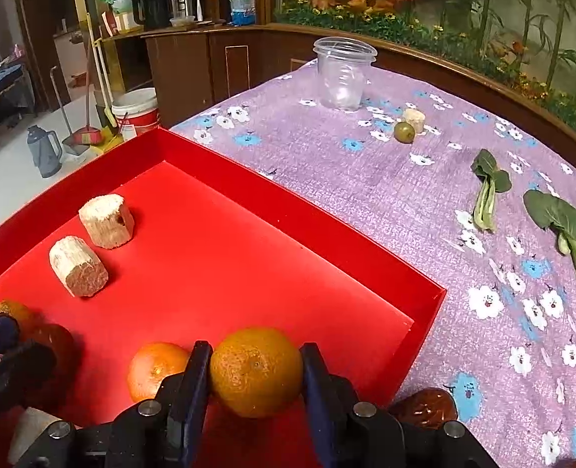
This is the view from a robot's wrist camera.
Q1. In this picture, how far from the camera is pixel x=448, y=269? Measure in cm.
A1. around 19.0 centimeters

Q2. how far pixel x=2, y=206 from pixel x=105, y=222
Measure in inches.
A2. around 84.0 inches

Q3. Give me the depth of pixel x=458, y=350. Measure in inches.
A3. around 6.0 inches

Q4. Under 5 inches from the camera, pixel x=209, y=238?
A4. nope

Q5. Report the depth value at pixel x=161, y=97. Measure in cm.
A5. around 146.8 centimeters

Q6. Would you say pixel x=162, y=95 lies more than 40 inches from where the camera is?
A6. yep

